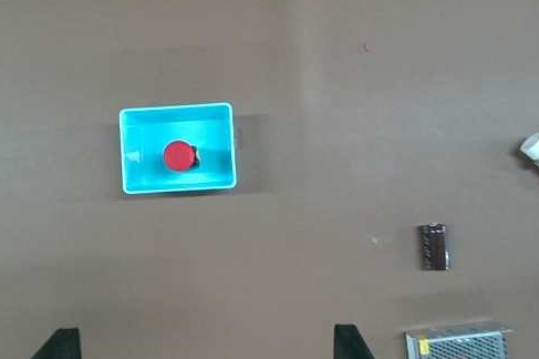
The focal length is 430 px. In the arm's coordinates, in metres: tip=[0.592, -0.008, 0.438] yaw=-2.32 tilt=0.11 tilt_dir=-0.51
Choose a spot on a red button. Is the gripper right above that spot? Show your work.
Red button: pixel (178, 155)
Where the gripper would land: (239, 225)
Offset right in the picture ≈ -0.072 m
Offset up in the picture ≈ 0.095 m
Picture right, in the arm's axes = (cos(yaw), sin(yaw)) = (cos(-2.32), sin(-2.32)) = (-0.681, -0.732)
Picture up, in the arm's axes = (-sin(yaw), cos(yaw)) = (0.732, -0.681)
Move = offset right × picture right + offset up × picture up = -0.072 × (-0.681, -0.732) + 0.095 × (0.732, -0.681) = (0.119, -0.012) m
Target = tip + move = (0.592, -0.008) + (0.119, -0.012) = (0.711, -0.020) m
Length of the move = √(0.119² + (-0.012)²) = 0.120 m
Lined up (within 0.02 m)? 0.120 ≥ 0.02, so no
